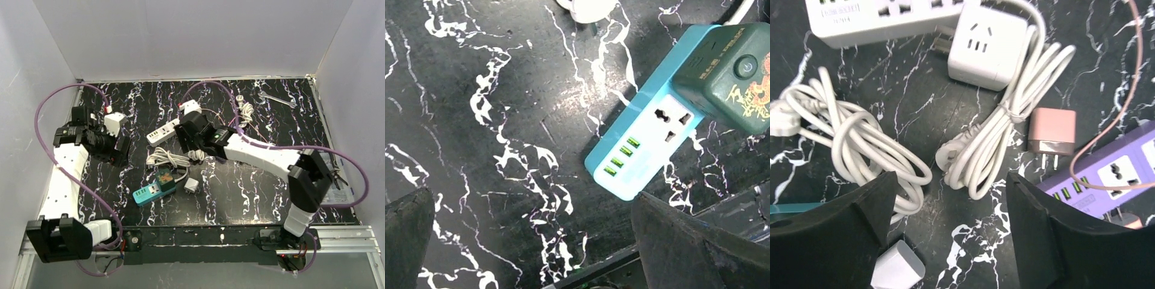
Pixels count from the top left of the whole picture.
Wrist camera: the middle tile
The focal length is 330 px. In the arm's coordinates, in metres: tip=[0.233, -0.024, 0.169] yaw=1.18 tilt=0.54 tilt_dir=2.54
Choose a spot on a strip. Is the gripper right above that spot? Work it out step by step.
Strip: at (648, 142)
Spot straight below the gripper: (512, 116)
Gap right in the image ~ 0.114 m
Gap up in the image ~ -0.017 m
Image right, in the arm's axes = (cos(yaw), sin(yaw)) = (cos(1.18), sin(1.18)) = (0.381, 0.925)
Image up, in the arm's axes = (-sin(yaw), cos(yaw)) = (-0.925, 0.381)
Move = gap right * image right + gap up * image up = 0.114 * (0.381, 0.925) + (-0.017) * (-0.925, 0.381) = (0.059, 0.099) m
Target = tip + move = (0.233, -0.024) + (0.059, 0.099) = (0.292, 0.075) m
Distance to move = sqrt(0.059**2 + 0.099**2) = 0.115 m
Lined up (within 0.02 m)? 0.115 >= 0.02, so no
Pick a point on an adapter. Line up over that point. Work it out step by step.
Adapter: at (748, 76)
Spot straight below the gripper: (512, 116)
Gap right in the image ~ 0.144 m
Gap up in the image ~ 0.045 m
Image right, in the arm's axes = (cos(yaw), sin(yaw)) = (cos(1.18), sin(1.18)) = (0.381, 0.925)
Image up, in the arm's axes = (-sin(yaw), cos(yaw)) = (-0.925, 0.381)
Move = gap right * image right + gap up * image up = 0.144 * (0.381, 0.925) + 0.045 * (-0.925, 0.381) = (0.013, 0.150) m
Target = tip + move = (0.233, -0.024) + (0.013, 0.150) = (0.246, 0.126) m
Distance to move = sqrt(0.013**2 + 0.150**2) = 0.151 m
Lined up already (within 0.02 m)? 0.151 >= 0.02, so no
